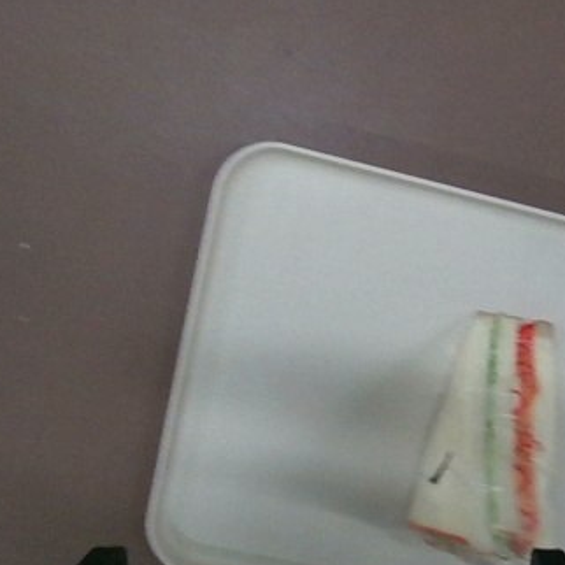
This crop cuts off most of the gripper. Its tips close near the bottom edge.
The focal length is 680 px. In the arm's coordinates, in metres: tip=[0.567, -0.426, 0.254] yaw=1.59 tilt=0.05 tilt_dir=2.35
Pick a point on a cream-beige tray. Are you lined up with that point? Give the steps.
Cream-beige tray: pixel (313, 350)
Going straight down, the gripper lands at: (346, 374)
Offset right in the image ~ -0.019 m
Offset up in the image ~ 0.015 m
Image right, in the arm's axes = (cos(yaw), sin(yaw)) = (cos(1.59), sin(1.59)) = (-0.019, 1.000)
Image up, in the arm's axes = (-sin(yaw), cos(yaw)) = (-1.000, -0.019)
Move = offset right * image right + offset up * image up = -0.019 * (-0.019, 1.000) + 0.015 * (-1.000, -0.019) = (-0.015, -0.019) m
Target = tip + move = (0.567, -0.426) + (-0.015, -0.019) = (0.552, -0.445) m
Length of the move = sqrt((-0.015)**2 + (-0.019)**2) = 0.024 m
Lined up (within 0.02 m)? 0.024 >= 0.02, so no
